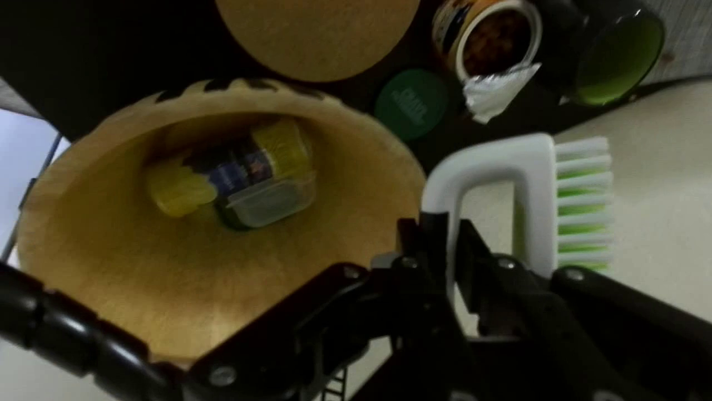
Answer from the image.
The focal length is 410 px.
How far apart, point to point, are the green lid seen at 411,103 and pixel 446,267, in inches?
12.2 inches.
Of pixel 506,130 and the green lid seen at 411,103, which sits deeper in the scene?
Pixel 506,130.
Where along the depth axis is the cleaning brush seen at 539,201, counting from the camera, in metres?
0.151 metres.
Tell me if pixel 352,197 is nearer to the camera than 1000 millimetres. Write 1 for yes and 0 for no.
1
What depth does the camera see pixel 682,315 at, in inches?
4.0 inches.
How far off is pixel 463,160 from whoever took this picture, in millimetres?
154 millimetres.
